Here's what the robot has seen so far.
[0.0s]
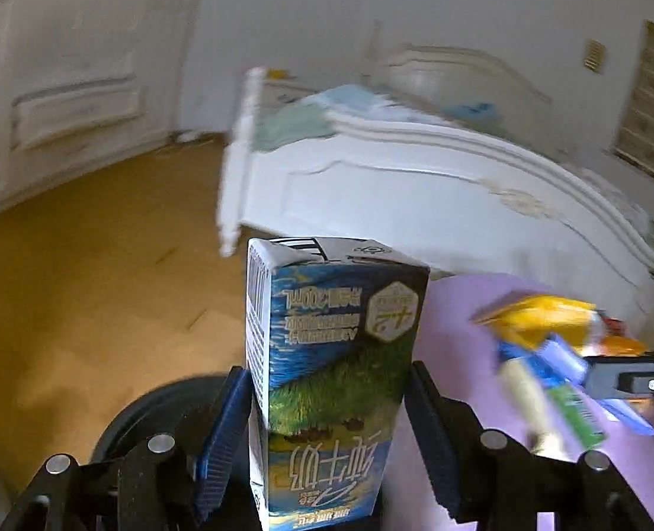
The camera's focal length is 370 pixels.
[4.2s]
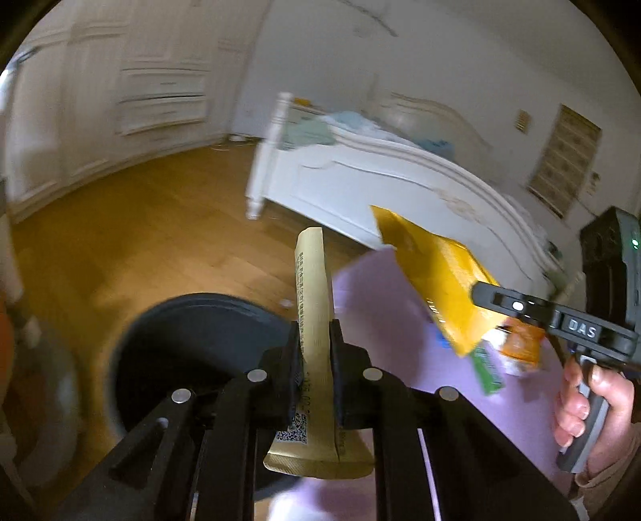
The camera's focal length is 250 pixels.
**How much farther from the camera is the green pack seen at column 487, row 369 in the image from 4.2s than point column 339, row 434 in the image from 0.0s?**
5.0 inches.

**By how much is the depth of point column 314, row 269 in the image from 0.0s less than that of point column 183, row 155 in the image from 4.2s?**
65.8 inches.

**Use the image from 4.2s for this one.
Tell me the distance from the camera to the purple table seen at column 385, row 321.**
9.8 inches.

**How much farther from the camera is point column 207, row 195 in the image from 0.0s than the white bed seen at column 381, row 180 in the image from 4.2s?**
30.6 inches.

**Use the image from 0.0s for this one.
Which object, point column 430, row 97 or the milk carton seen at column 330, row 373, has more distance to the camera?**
Point column 430, row 97.

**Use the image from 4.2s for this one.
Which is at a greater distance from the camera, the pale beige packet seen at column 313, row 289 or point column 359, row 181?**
Point column 359, row 181.

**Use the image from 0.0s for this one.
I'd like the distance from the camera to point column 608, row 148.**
95.0 inches.

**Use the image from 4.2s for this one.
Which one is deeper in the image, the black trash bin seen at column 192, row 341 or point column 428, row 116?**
Point column 428, row 116.

